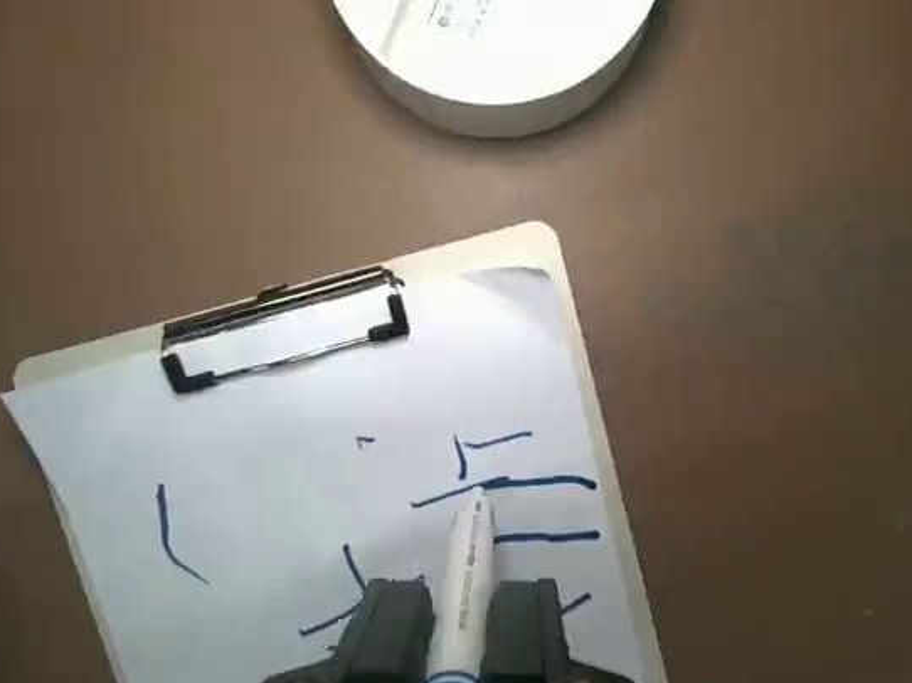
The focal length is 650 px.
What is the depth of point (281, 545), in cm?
26.3
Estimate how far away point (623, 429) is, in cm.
26.1
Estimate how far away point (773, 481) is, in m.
0.264
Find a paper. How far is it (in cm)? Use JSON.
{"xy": [233, 508], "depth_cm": 26.1}
